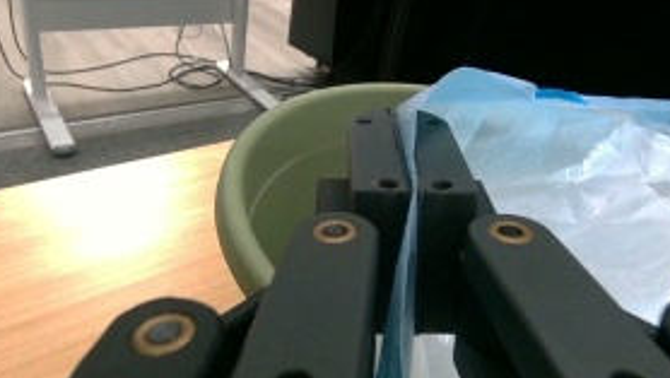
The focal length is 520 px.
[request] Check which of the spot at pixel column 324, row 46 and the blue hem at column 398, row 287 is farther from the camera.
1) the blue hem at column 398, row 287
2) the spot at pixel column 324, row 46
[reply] 2
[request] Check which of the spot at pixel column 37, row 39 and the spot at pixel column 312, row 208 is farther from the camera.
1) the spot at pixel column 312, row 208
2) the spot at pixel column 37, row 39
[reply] 2
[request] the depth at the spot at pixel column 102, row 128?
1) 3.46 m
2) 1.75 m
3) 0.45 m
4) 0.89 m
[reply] 2
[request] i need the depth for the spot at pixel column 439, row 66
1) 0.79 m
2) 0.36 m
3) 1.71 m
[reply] 3
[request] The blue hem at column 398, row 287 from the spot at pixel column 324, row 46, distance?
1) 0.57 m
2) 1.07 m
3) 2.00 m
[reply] 3
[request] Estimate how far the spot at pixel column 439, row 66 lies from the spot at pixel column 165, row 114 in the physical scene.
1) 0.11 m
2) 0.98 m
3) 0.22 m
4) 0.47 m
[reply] 2
